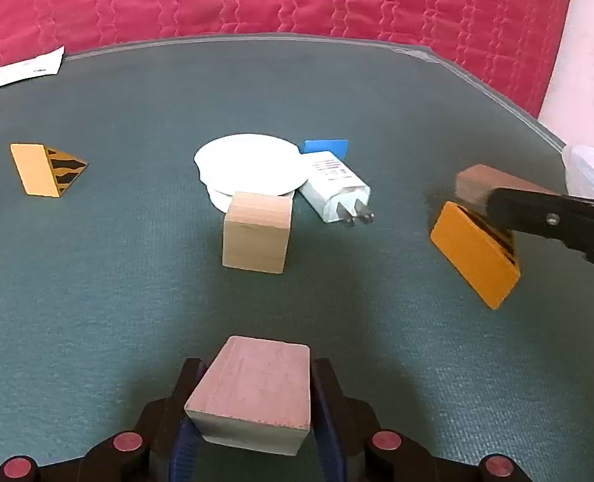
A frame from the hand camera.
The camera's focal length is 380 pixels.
Which one is farther, camera-wise: the spot at pixel (29, 308) or the spot at pixel (141, 160)? Answer in a sentence.
=> When the spot at pixel (29, 308) and the spot at pixel (141, 160) are compared by camera distance, the farther is the spot at pixel (141, 160).
How far is the spot at pixel (141, 160) from the spot at pixel (447, 339), in millimetres? Answer in a sentence.
=> The estimated distance from the spot at pixel (447, 339) to the spot at pixel (141, 160) is 221 millimeters.
Can you tell how far the spot at pixel (165, 468) is from the camera, in millimetres? Answer in a sentence.
=> From the viewpoint of this photo, the spot at pixel (165, 468) is 62 millimeters away.
Does the spot at pixel (447, 339) fall at a range of less than 80 millimeters from the camera? Answer yes or no.
=> no
The spot at pixel (190, 323) is how far from the spot at pixel (256, 481), in millimetres? Answer in a sentence.
=> Measured in 3D, the distance from the spot at pixel (256, 481) to the spot at pixel (190, 323) is 73 millimeters.
Straight-line distance, the spot at pixel (118, 329) to the spot at pixel (29, 308), in millimetres? Answer in a sentence.
=> Taking depth into account, the spot at pixel (118, 329) and the spot at pixel (29, 308) are 51 millimeters apart.
For my depth test, please say which of the spot at pixel (256, 481) and the spot at pixel (118, 329) is the farther object. Answer in a sentence.
=> Checking the spot at pixel (256, 481) against the spot at pixel (118, 329), the farther from the camera turns out to be the spot at pixel (118, 329).
